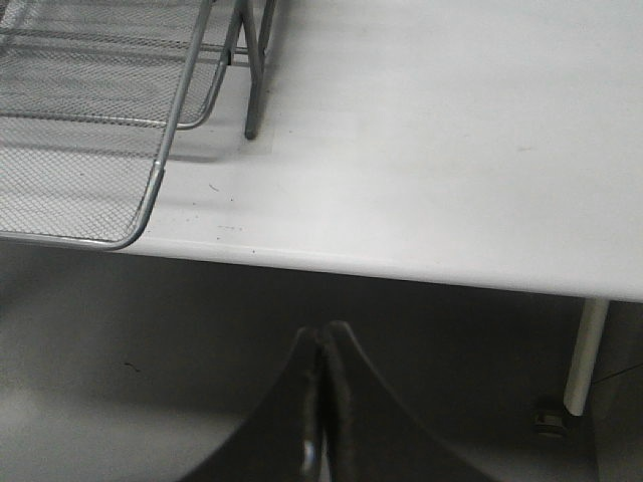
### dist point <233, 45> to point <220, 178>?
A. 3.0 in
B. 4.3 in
B. 4.3 in

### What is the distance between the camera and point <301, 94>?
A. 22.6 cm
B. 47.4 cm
B. 47.4 cm

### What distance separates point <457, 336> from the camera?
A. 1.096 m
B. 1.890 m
A. 1.096 m

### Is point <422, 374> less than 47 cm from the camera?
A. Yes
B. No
B. No

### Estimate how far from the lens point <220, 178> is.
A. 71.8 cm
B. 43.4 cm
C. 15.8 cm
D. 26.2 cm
B. 43.4 cm

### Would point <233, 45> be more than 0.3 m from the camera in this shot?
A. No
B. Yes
B. Yes

